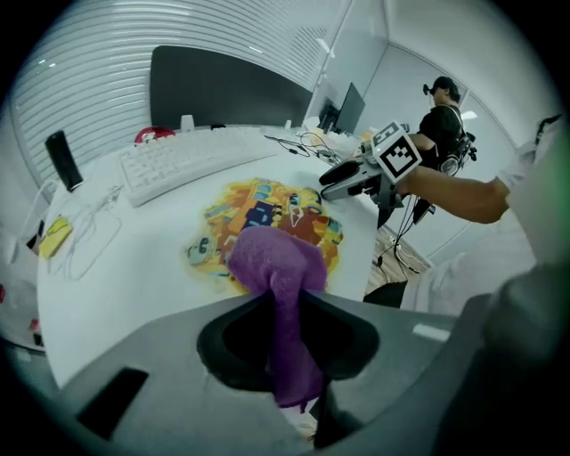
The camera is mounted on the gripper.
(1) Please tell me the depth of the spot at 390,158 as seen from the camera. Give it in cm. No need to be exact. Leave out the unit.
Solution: 17
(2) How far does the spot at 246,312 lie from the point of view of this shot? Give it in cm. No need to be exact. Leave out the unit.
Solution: 6
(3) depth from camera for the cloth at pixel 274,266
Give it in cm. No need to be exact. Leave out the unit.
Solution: 10
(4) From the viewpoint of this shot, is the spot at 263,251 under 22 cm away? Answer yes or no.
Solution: Yes
